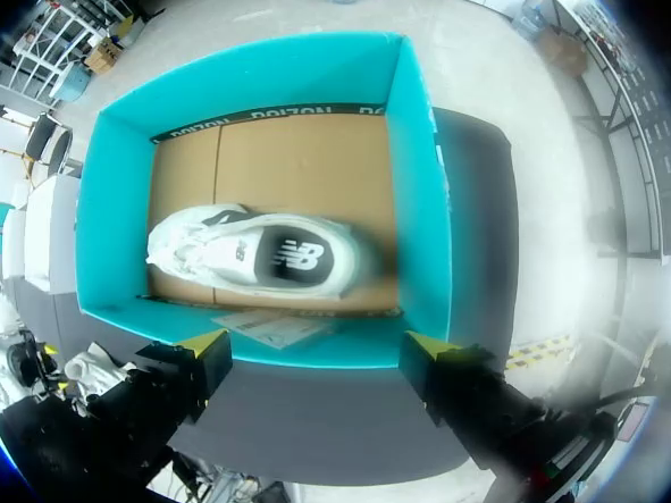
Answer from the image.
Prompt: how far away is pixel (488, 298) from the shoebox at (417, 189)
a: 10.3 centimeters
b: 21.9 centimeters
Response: b: 21.9 centimeters

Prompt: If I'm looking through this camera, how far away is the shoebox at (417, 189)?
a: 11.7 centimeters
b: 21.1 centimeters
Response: b: 21.1 centimeters

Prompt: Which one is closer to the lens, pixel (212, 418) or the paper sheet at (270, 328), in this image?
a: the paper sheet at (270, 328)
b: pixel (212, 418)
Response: a: the paper sheet at (270, 328)

